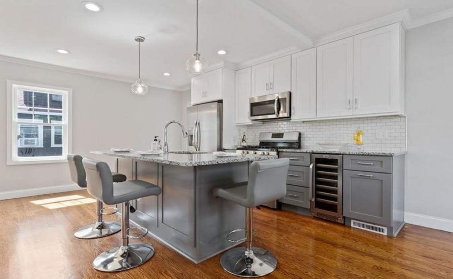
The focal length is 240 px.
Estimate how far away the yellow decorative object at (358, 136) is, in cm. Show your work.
Edge pixels: (358, 129), (357, 145)
Real span ≈ 22.7 cm
Span in the image = sqrt((358 - 357)^2 + (145 - 129)^2) = 16 px
Distance = focal length * real span / span in the image = 240 * 22.7 / 16 = 340.5 cm
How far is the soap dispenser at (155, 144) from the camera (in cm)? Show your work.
Edge pixels: (156, 135), (156, 150)
Real span ≈ 19.7 cm
Span in the image = 150 - 135 = 15 px
Distance = focal length * real span / span in the image = 240 * 19.7 / 15 = 315.2 cm
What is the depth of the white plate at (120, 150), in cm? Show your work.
Edge pixels: (110, 150), (132, 150)
Real span ≈ 27.5 cm
Span in the image = 132 - 110 = 22 px
Distance = focal length * real span / span in the image = 240 * 27.5 / 22 = 300.0 cm
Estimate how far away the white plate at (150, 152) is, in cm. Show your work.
Edge pixels: (137, 153), (161, 152)
Real span ≈ 26.9 cm
Span in the image = sqrt((161 - 137)^2 + (153 - 152)^2) = 24 px
Distance = focal length * real span / span in the image = 240 * 26.9 / 24 = 269.0 cm
